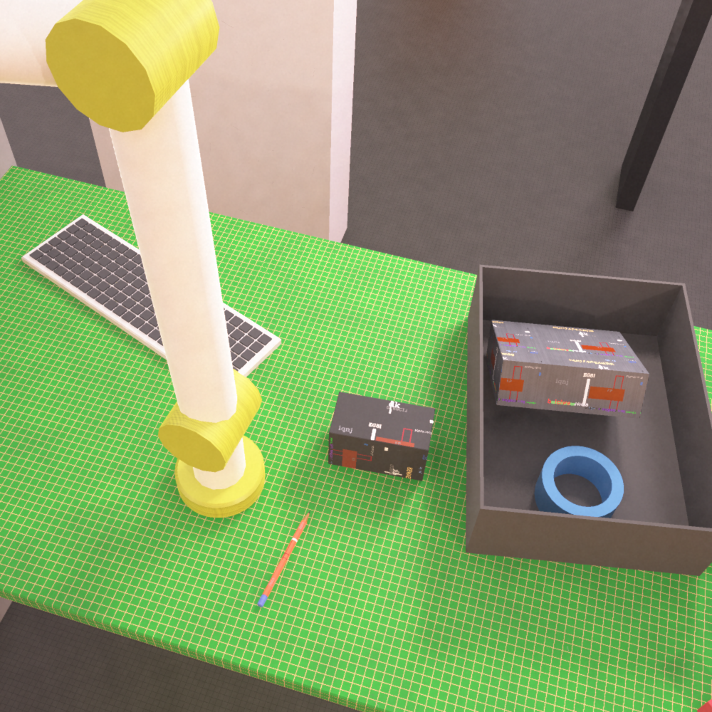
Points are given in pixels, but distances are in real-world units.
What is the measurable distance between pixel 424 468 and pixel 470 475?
0.203 feet

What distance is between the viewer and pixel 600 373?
1.099 metres

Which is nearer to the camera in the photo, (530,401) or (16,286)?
(530,401)

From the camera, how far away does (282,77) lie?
2101mm

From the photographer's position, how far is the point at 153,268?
0.774m

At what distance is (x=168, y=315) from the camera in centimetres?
82.3

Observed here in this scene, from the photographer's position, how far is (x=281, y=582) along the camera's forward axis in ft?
3.448

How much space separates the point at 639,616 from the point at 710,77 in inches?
113.69

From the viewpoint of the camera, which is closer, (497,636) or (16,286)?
(497,636)

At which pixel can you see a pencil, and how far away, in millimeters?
(283,561), 1060 millimeters

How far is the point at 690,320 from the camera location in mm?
1186

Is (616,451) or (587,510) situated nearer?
(587,510)

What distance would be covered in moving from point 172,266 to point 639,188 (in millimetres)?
2303

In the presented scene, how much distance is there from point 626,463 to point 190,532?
0.602 m

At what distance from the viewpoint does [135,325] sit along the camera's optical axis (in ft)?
4.174

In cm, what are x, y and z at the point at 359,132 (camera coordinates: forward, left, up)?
(302.3, -1.4, 80.0)

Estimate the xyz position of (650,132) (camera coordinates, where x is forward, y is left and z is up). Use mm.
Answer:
(2579, -900, 683)

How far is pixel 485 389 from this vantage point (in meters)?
1.243
